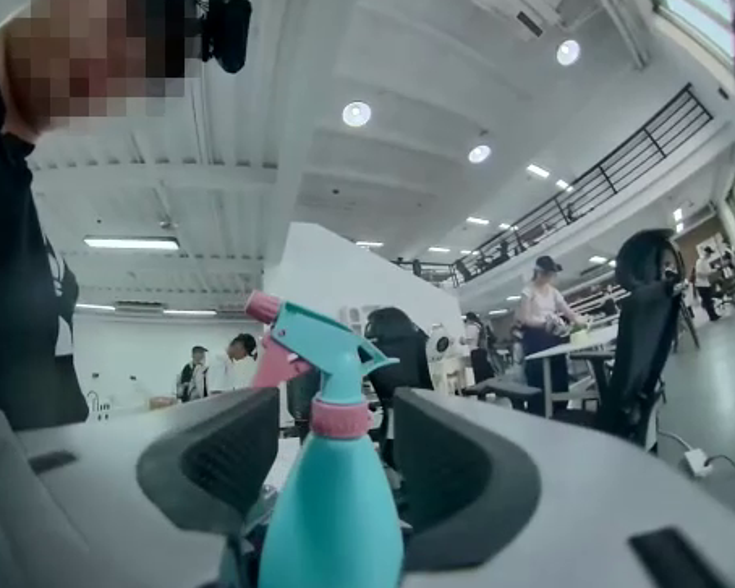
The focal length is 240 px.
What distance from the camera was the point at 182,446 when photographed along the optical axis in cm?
4.5

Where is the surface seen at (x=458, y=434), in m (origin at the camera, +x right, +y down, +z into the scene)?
(0.028, 0.042, 0.068)

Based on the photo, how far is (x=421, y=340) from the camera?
3.685ft

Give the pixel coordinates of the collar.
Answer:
(339, 418)

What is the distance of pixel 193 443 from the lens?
4.8 centimetres

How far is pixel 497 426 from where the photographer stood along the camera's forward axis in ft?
0.225

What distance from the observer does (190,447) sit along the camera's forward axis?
0.046 m

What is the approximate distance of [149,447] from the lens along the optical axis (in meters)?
0.040

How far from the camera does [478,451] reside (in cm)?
5.9

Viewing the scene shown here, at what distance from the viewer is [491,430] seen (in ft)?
0.219
